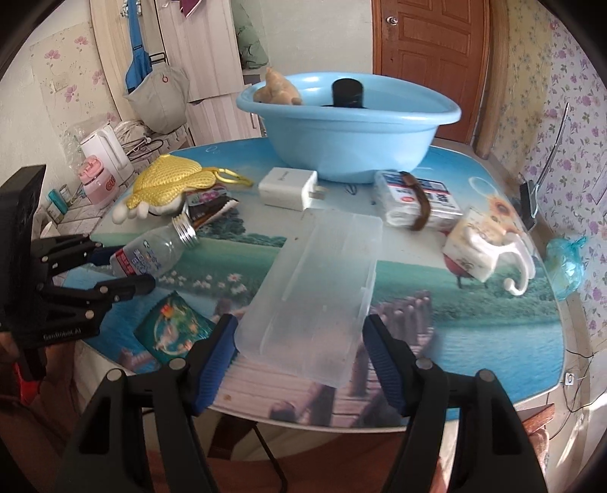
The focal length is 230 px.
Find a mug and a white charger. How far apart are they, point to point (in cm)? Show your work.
Mug: pixel (482, 243), depth ≈ 13.8 cm
White charger: pixel (288, 188), depth ≈ 19.7 cm
Gap across the image ≈ 15.7 cm
Depth gap = 19.7 − 13.8 = 5.9 cm
Total distance = √(gap across the image² + depth gap²) = √(15.7² + 5.9²) = 16.8 cm
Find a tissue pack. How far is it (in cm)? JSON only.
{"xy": [414, 197], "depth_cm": 16.9}
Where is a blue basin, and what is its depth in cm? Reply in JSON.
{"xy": [349, 144], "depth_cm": 17.5}
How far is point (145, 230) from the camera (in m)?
0.224
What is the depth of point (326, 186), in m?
0.234
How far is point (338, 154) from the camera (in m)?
0.188
